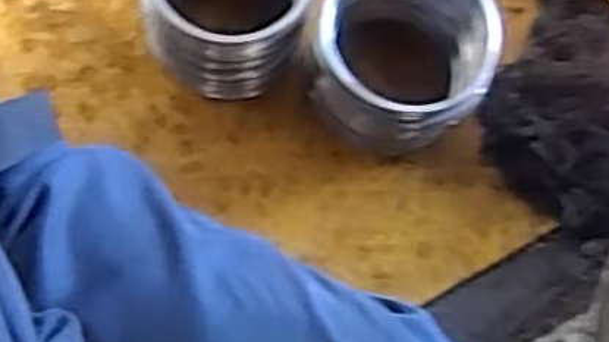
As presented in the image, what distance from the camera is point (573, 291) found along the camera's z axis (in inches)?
37.01

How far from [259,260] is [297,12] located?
0.405 m

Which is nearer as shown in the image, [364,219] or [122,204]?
[122,204]

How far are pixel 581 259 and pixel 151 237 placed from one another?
0.597 metres

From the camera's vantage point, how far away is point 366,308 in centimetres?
46.4

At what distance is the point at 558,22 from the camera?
97.2 centimetres

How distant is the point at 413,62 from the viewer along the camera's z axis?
3.142 ft

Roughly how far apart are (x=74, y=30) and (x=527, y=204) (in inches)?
19.79

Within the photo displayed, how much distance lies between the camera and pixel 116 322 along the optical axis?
430 mm

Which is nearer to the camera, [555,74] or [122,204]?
[122,204]

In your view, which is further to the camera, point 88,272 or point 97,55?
point 97,55

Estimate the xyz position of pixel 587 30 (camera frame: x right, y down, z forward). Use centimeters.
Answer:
(28.7, -14.3, 96.0)

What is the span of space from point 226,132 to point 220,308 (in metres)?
0.529

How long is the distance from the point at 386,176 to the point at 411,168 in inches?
1.09

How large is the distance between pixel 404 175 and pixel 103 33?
13.80 inches

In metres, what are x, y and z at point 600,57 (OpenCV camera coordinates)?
(0.295, -0.113, 0.943)

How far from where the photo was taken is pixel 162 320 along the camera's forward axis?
0.431 meters

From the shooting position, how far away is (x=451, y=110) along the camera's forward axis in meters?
0.843

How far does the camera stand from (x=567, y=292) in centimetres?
94.0

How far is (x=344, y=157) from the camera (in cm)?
95.8

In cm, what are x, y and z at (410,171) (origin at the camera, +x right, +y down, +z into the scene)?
(10.7, 0.0, 95.6)
